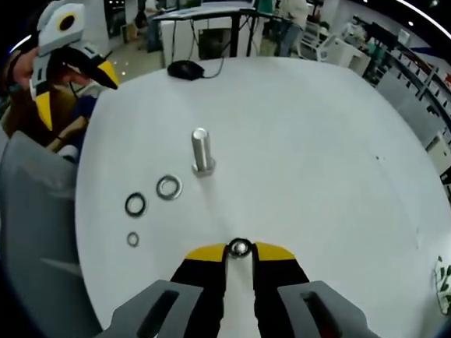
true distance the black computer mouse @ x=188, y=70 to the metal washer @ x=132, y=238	15.1 in
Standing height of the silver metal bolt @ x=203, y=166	2.7 in
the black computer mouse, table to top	1.3 in
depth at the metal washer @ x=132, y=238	6.6 in
